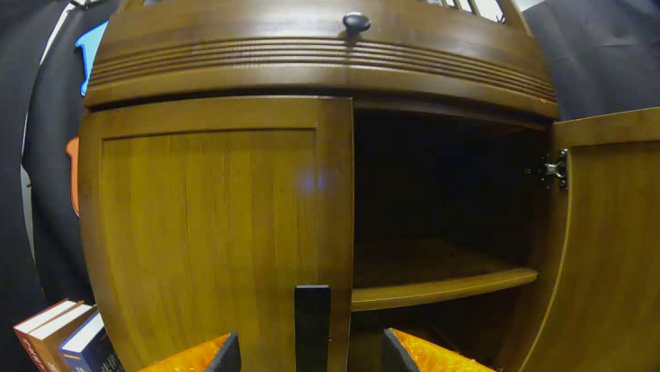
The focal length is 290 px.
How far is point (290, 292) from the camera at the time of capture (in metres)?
0.245

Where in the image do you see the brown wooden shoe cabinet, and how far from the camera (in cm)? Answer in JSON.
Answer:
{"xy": [321, 53], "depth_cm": 24.3}

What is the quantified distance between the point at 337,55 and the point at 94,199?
27.5 cm

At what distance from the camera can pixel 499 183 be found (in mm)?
392

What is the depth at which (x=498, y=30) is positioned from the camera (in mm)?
276

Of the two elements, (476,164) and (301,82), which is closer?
(301,82)

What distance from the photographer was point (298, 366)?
0.723 feet

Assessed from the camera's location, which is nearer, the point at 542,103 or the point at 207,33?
the point at 207,33

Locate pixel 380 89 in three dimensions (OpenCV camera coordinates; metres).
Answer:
(0.047, -0.101, 0.250)

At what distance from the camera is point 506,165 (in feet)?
1.235

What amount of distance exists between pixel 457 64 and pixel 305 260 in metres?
0.276

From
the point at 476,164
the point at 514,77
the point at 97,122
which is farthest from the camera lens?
the point at 476,164

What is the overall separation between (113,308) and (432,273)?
36.9 centimetres

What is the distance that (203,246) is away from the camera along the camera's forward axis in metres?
0.230

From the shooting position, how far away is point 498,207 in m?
0.392

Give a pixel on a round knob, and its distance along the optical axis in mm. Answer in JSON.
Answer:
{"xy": [356, 22], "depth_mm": 234}

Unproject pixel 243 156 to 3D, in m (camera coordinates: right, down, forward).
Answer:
(-0.073, -0.029, 0.234)

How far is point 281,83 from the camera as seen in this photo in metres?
0.235

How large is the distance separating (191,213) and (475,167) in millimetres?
445

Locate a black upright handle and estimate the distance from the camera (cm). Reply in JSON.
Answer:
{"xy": [313, 337], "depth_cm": 22.3}
